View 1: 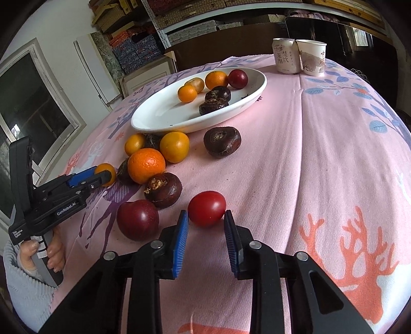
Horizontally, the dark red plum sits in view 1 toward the left.
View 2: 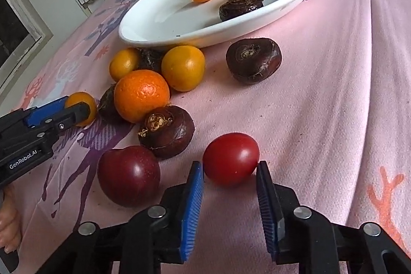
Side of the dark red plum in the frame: left.
